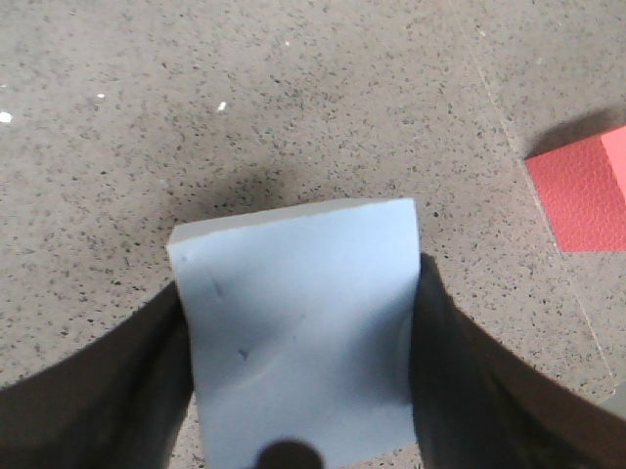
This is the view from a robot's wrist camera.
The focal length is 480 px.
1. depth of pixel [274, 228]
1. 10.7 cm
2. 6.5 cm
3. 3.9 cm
1
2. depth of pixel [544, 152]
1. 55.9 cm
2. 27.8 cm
2
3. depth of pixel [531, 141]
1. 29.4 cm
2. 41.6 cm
1
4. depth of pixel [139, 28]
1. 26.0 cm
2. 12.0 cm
1
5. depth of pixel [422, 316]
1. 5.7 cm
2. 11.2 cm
2
